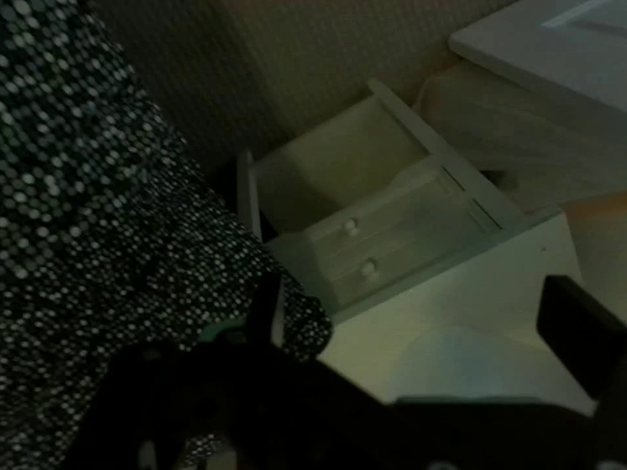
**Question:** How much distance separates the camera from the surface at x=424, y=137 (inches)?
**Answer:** 31.0

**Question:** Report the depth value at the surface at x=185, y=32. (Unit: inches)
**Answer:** 39.8

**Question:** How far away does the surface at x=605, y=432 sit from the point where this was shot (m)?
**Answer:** 0.076

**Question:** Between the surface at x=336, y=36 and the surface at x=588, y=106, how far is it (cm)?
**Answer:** 56.7

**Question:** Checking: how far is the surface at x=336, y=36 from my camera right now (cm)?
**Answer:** 106.2

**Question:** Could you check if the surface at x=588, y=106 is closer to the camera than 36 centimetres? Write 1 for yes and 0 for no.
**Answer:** 0

